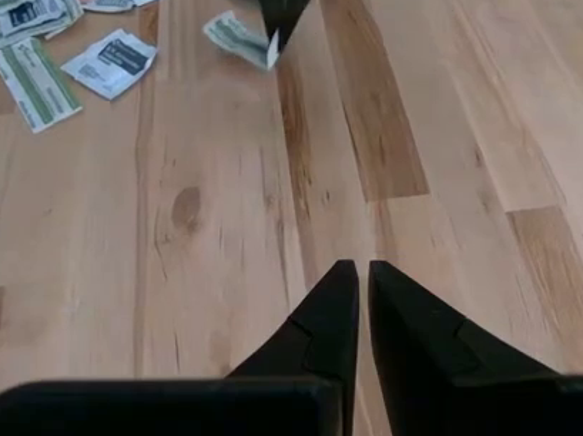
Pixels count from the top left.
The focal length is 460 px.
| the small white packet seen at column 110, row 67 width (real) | 55 mm |
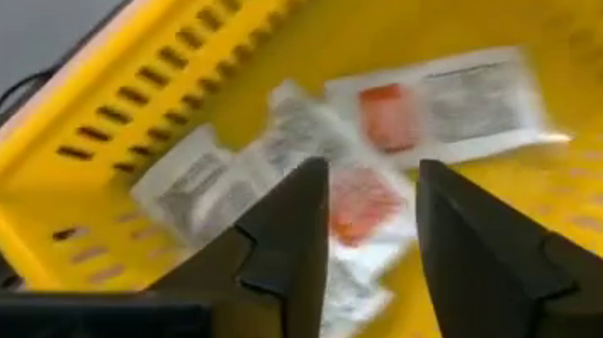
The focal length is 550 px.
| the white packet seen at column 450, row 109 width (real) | 32 mm |
